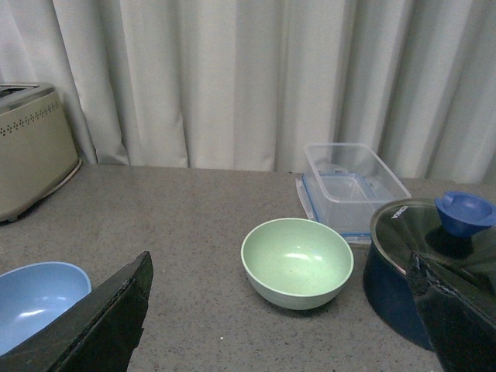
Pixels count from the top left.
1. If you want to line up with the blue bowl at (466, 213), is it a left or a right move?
right
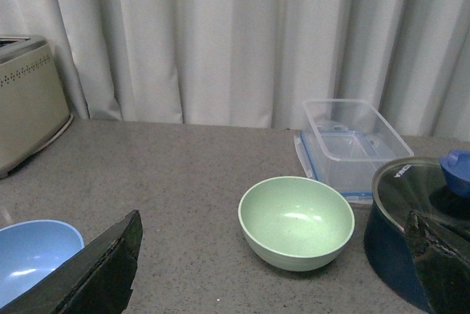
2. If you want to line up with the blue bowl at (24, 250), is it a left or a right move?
left
